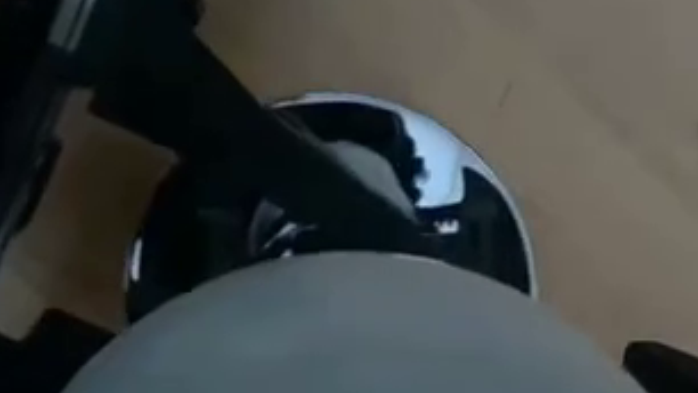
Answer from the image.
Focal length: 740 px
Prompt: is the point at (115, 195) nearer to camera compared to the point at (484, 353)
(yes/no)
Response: No.

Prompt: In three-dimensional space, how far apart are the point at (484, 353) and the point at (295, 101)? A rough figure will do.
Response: 12 cm.

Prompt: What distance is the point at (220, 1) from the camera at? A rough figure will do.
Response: 19 cm.

